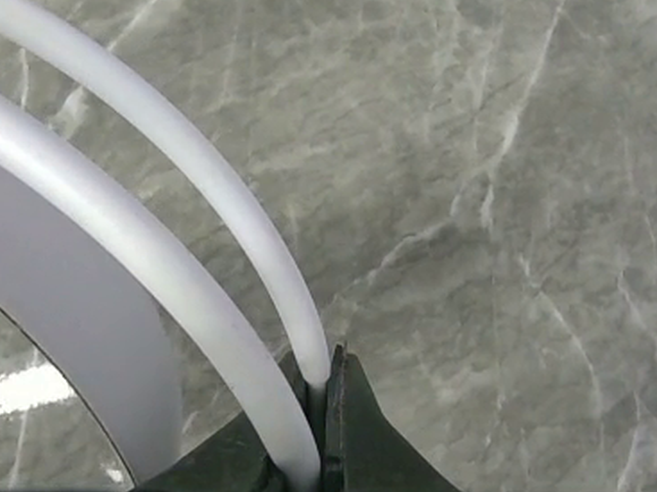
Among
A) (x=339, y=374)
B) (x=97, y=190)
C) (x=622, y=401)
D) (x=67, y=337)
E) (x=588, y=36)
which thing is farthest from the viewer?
(x=588, y=36)

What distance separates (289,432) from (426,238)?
0.260 meters

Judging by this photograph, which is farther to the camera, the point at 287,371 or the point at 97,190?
the point at 287,371

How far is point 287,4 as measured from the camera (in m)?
0.371

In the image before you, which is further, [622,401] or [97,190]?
[622,401]

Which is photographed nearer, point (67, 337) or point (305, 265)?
point (67, 337)

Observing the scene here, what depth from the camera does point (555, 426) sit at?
1.075ft

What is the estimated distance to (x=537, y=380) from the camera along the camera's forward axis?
33.2cm

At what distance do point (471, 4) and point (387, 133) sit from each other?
0.081 metres

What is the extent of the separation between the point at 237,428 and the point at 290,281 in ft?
0.085

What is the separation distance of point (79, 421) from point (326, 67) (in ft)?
0.706

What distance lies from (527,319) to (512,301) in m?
0.011

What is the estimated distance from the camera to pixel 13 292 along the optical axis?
0.328 ft

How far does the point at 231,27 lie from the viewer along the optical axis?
370 millimetres

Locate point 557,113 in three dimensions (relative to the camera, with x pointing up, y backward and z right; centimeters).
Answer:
(6.6, -35.2, 11.5)

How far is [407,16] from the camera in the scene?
1.199 ft

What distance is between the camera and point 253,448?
93 millimetres

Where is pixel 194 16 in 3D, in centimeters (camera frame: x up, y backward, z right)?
(11.9, -37.3, -6.9)

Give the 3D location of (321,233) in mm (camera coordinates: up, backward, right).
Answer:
(6, -350, -3)

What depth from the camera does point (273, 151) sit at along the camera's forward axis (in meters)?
0.358

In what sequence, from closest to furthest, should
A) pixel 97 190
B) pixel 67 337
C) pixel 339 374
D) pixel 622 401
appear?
pixel 97 190 < pixel 67 337 < pixel 339 374 < pixel 622 401

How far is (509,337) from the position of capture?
336 mm

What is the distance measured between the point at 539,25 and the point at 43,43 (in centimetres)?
31.1
